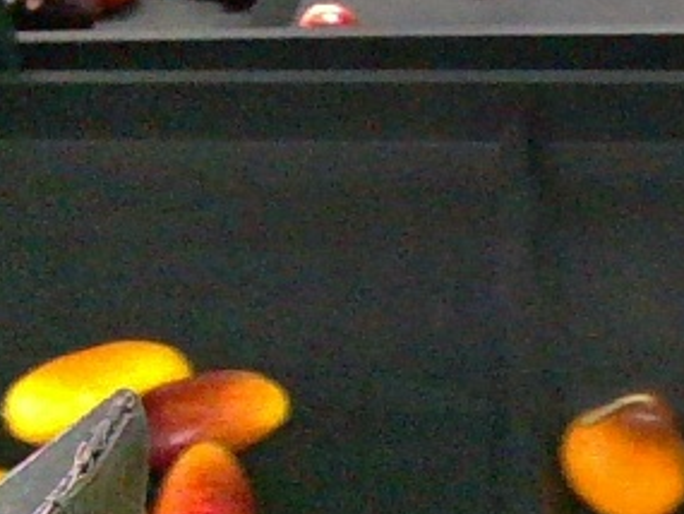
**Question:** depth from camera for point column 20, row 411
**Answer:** Looks like 64.2 cm.

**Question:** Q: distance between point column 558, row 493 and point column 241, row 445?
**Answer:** It comes to 20.4 cm.

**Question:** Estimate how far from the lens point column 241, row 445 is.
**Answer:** The depth is 62.6 cm.

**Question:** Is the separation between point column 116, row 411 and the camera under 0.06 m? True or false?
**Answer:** false

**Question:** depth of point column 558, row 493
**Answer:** The camera is 55.1 cm from point column 558, row 493.

